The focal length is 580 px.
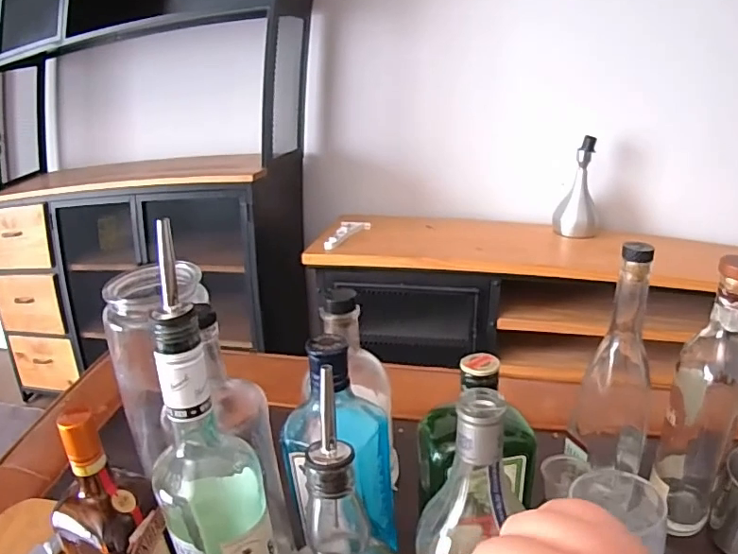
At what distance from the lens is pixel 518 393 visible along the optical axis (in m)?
0.76

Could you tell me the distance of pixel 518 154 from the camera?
169.4 cm

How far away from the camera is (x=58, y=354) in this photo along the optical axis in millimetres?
1848

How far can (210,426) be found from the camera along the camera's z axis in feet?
1.14

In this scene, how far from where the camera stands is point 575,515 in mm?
195

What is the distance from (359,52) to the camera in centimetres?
173.9

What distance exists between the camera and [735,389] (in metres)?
0.44

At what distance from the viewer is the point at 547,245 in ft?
5.48

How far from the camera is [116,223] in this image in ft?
6.13
